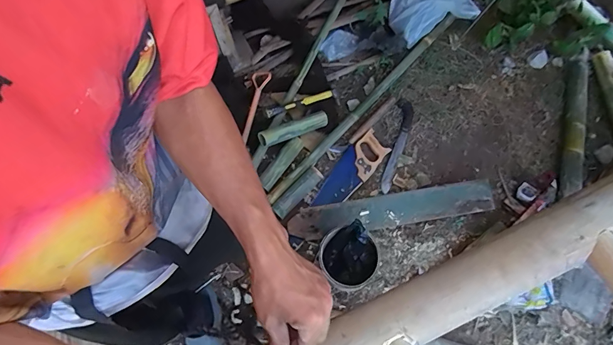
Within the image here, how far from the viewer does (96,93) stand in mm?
265

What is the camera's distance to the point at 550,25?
4.580ft

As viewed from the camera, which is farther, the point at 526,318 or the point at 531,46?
the point at 531,46

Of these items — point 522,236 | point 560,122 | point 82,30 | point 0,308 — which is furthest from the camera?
point 560,122

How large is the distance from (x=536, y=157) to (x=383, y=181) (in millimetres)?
571

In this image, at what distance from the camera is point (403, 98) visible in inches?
58.81

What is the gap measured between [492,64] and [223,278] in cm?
137.0

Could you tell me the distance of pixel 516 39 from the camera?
59.06 inches

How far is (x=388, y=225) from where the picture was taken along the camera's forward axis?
1.286 metres

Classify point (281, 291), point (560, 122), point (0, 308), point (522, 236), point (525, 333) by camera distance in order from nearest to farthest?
point (0, 308), point (281, 291), point (522, 236), point (525, 333), point (560, 122)

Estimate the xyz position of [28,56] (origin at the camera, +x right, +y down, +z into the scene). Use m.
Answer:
(-0.157, -0.065, 0.209)

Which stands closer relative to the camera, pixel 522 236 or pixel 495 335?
pixel 522 236

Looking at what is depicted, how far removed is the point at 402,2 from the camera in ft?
5.113

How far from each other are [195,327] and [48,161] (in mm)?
1074

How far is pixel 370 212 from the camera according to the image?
50.67 inches

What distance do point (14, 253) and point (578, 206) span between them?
591mm

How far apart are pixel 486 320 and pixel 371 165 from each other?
0.642 metres

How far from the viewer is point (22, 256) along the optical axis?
259 millimetres

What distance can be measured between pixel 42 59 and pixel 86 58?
31mm

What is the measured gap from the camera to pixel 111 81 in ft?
0.905

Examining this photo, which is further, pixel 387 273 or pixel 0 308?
pixel 387 273

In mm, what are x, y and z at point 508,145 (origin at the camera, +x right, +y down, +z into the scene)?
(768, -102, 1410)

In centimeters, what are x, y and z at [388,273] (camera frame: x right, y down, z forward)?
(28.5, 34.8, 128.0)
